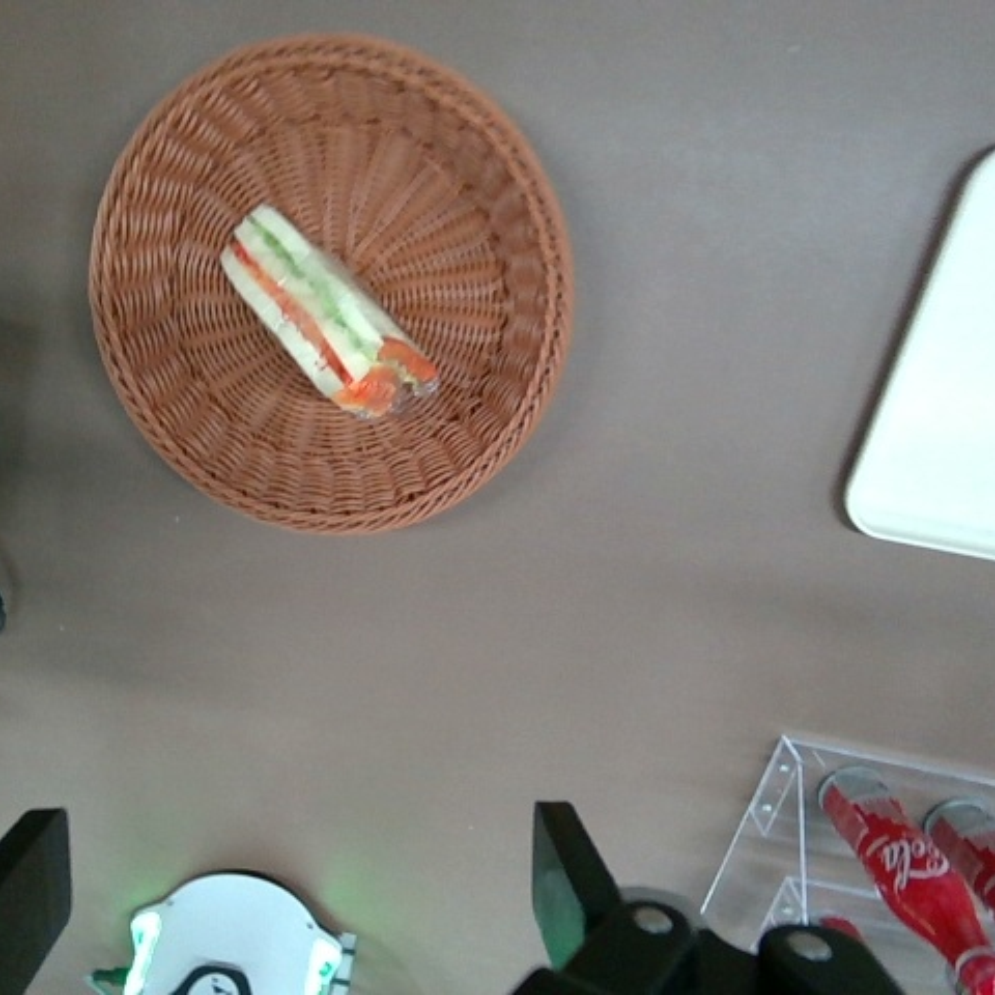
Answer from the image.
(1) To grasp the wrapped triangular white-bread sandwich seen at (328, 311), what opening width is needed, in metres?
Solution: 0.052 metres
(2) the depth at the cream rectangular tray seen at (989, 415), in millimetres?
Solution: 544 millimetres
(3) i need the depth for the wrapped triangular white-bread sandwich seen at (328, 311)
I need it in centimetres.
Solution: 44.0 centimetres
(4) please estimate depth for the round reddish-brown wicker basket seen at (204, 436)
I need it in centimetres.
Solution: 53.6 centimetres
